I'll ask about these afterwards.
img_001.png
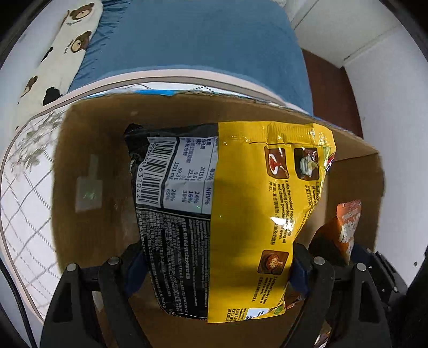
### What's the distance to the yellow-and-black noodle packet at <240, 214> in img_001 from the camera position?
About 7.4 centimeters.

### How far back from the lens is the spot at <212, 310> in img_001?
About 8.2 centimeters.

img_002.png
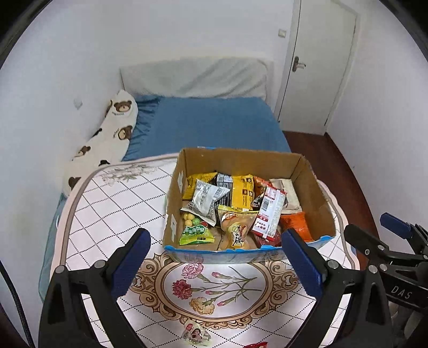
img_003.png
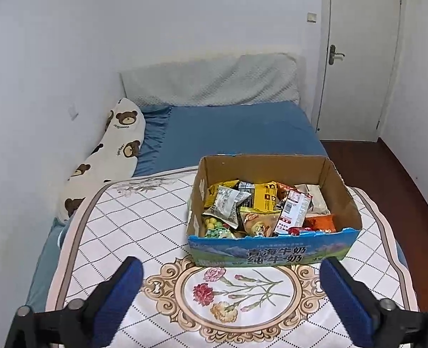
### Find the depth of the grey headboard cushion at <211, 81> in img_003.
About 173.3 centimeters.

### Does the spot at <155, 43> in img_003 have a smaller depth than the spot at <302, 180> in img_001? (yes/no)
No.

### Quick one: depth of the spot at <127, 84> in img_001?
About 17.7 centimeters.

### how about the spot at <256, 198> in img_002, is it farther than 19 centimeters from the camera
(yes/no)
Yes.

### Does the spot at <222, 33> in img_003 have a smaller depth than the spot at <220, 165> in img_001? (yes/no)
No.

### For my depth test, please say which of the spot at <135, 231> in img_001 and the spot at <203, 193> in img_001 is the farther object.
The spot at <135, 231> in img_001.

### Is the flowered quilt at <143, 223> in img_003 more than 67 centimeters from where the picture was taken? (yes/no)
No.

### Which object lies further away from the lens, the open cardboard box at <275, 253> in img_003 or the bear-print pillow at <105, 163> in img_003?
The bear-print pillow.

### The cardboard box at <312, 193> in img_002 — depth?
About 36.3 centimeters.

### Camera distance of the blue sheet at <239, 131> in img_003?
About 147.7 centimeters.

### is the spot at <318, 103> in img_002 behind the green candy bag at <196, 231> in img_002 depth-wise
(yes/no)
Yes.

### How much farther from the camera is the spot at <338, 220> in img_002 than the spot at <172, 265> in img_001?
32.2 centimeters.

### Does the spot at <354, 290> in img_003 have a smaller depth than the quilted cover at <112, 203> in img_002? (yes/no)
Yes.

